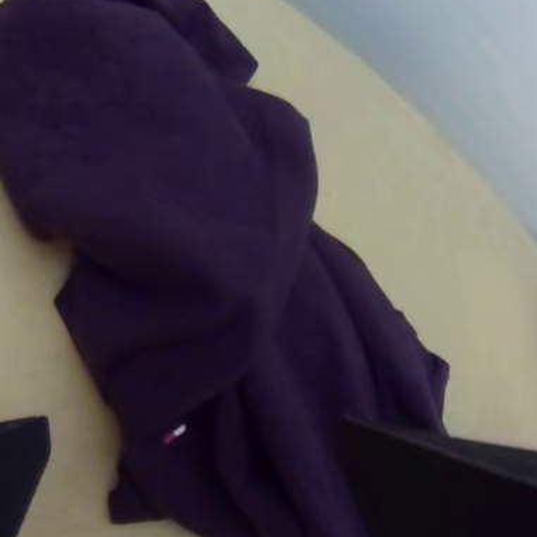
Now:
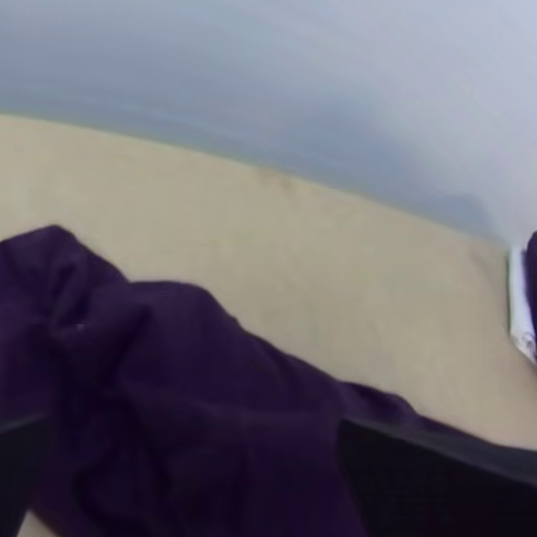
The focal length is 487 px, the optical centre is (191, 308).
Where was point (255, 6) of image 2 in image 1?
[464, 18]
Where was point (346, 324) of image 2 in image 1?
[466, 254]
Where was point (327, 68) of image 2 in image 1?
[492, 86]
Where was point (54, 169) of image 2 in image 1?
[316, 55]
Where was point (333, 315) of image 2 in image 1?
[461, 243]
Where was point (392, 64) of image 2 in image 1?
out of view
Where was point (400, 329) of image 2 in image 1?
[495, 281]
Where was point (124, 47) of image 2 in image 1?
[362, 3]
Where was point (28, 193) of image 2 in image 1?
[301, 60]
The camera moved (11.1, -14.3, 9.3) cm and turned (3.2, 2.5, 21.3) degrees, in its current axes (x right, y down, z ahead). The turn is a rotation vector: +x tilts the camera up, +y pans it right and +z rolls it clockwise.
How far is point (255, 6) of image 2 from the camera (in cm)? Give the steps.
Match in image 1: (464, 18)
Lens distortion: too large to triangulate
Depth ≈ 40.8 cm
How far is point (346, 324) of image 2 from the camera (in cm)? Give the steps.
Match in image 1: (466, 254)
Lens distortion: too large to triangulate
Depth ≈ 37.9 cm
